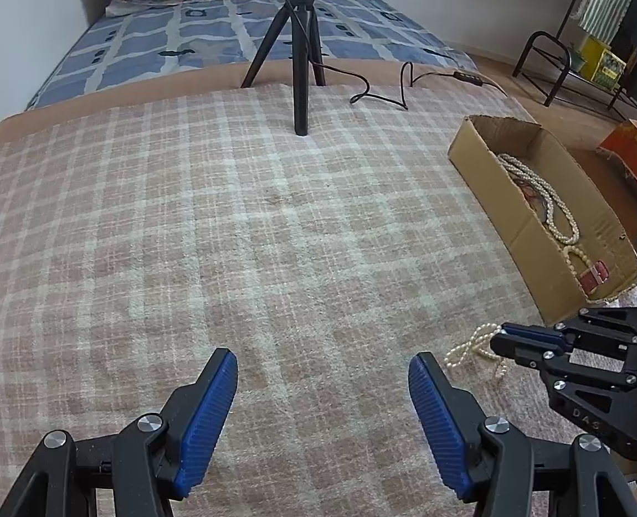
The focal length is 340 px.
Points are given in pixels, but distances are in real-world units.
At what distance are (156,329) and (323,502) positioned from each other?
0.173m

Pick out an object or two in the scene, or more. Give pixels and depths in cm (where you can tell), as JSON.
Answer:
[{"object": "black tripod", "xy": [299, 52], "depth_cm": 34.6}, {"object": "pearl necklace", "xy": [468, 349]}, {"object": "clothes rack", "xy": [618, 20]}]

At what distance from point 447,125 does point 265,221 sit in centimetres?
32.2

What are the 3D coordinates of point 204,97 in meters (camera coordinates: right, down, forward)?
(-0.154, -0.219, 0.410)

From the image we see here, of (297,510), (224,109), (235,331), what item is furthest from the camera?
(224,109)

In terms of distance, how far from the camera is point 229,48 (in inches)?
21.53

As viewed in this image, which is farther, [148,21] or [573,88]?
[573,88]

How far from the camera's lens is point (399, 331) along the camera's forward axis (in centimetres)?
26.1

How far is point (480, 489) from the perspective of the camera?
5.9cm

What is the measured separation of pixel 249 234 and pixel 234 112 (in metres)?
0.198

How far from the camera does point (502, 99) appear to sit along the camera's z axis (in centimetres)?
55.2

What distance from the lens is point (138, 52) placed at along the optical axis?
1.756ft

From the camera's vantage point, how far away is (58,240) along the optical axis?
0.260 metres

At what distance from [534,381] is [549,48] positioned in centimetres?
228.9

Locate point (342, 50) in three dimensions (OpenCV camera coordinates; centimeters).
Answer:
(4.7, -42.3, 59.9)

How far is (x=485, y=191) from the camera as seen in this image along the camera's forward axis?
1.125ft

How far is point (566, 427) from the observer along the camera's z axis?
0.224 m
